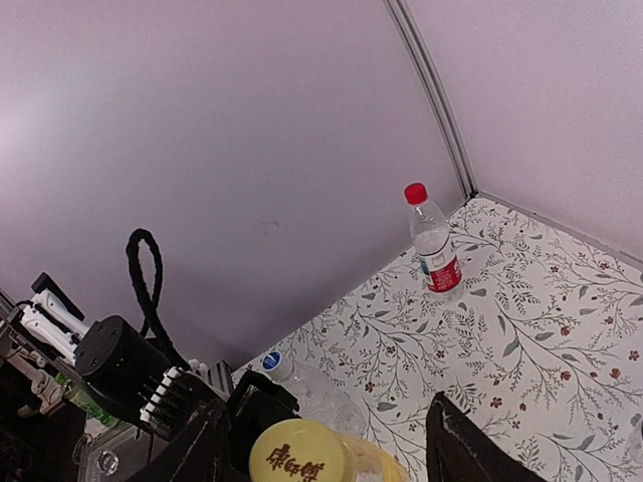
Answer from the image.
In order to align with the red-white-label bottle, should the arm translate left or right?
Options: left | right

right

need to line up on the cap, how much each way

0.8 cm to the left and 1.1 cm down

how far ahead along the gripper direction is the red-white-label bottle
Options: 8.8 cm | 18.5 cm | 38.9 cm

38.9 cm

